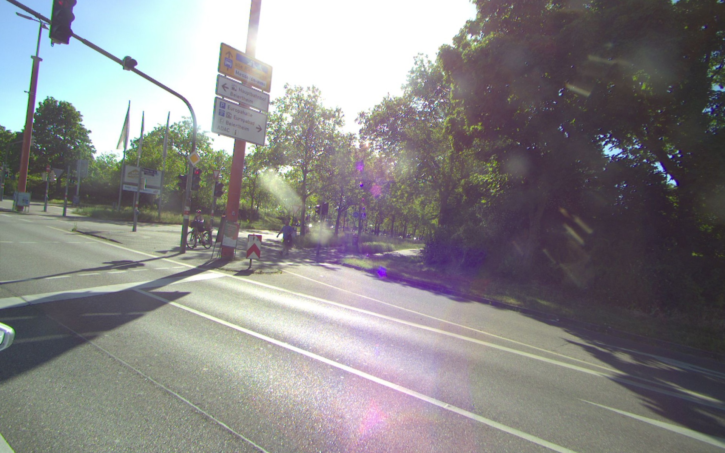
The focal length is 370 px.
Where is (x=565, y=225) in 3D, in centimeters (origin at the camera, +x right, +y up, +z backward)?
(895, 49, -1654)

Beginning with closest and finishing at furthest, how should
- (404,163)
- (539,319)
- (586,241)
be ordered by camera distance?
(539,319) → (586,241) → (404,163)

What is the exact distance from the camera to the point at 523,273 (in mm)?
13820

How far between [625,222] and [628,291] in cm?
424

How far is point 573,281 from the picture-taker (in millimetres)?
12195

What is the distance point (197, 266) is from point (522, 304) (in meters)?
9.78

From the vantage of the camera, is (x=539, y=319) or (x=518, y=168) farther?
(x=518, y=168)

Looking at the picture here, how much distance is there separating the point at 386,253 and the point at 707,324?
749 inches

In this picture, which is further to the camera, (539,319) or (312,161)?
(312,161)

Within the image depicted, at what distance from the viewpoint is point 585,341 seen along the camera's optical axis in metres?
7.80

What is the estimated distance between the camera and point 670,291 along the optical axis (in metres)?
10.7

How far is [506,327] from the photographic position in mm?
8169

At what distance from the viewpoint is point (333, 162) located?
34837 millimetres

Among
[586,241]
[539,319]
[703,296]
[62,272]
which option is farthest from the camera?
[586,241]

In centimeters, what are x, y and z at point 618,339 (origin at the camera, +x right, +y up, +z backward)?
(582, -227, -851)

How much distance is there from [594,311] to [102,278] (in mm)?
12593

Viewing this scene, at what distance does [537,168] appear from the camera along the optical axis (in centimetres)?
1173

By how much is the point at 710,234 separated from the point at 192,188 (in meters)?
19.7

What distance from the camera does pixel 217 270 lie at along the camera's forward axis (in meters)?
11.1

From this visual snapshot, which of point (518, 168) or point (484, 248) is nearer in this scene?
point (518, 168)

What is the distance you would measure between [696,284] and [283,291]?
38.2 ft

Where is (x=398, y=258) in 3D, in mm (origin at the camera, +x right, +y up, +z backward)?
(2179, -1319, -23601)

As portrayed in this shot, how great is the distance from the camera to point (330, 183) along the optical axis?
1285 inches
